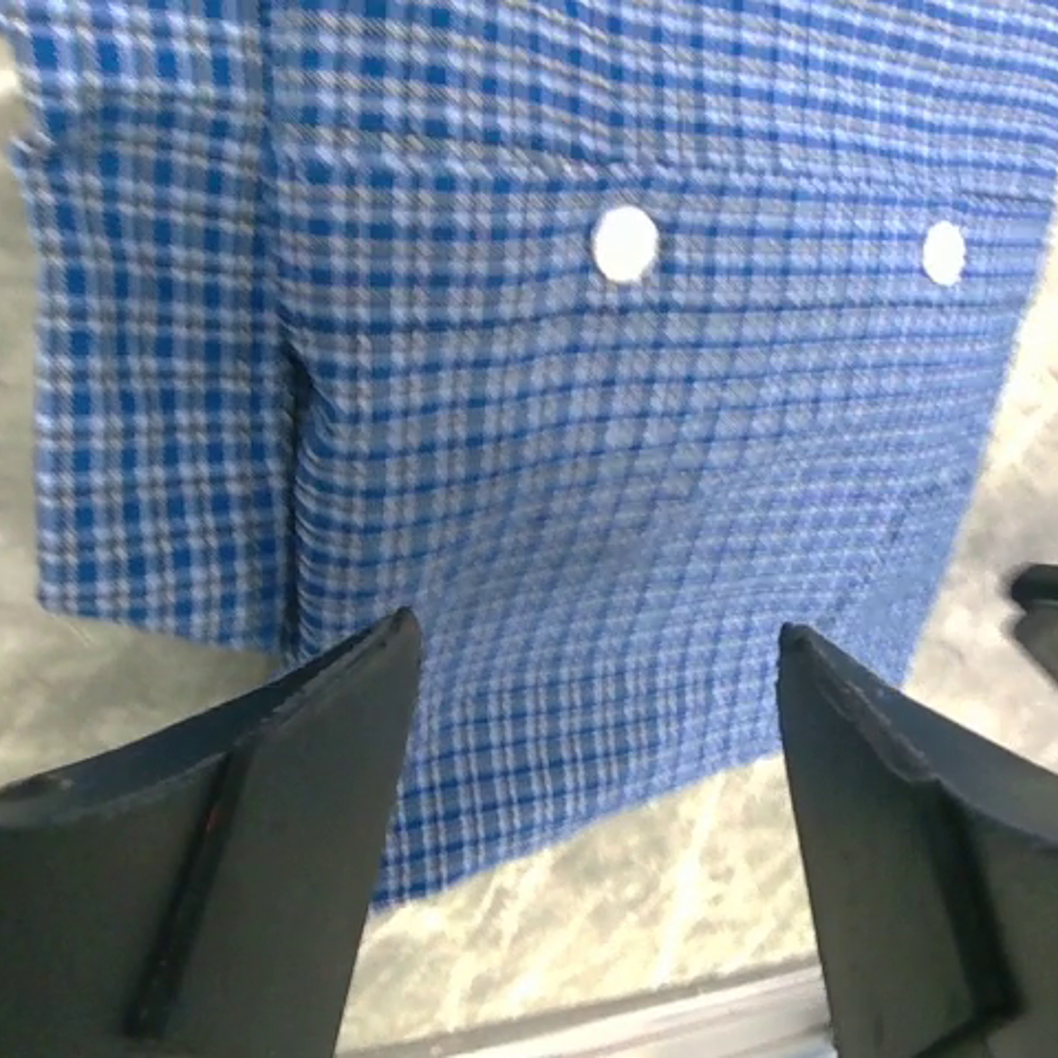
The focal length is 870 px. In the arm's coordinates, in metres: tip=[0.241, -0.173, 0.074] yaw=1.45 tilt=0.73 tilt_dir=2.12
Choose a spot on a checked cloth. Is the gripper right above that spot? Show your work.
Checked cloth: pixel (635, 441)
Spot straight below the gripper: (498, 555)
Error right in the image ≈ 0.029 m
Error up in the image ≈ 0.022 m
Image right, in the arm's axes = (cos(yaw), sin(yaw)) = (cos(1.45), sin(1.45)) = (0.121, 0.993)
Image up, in the arm's axes = (-sin(yaw), cos(yaw)) = (-0.993, 0.121)
Move = error right × image right + error up × image up = 0.029 × (0.121, 0.993) + 0.022 × (-0.993, 0.121) = (-0.018, 0.031) m
Goal = tip + move = (0.241, -0.173) + (-0.018, 0.031) = (0.223, -0.142) m
Distance to move = √((-0.018)² + 0.031²) = 0.036 m
Lined up (within 0.02 m)? 0.036 ≥ 0.02, so no
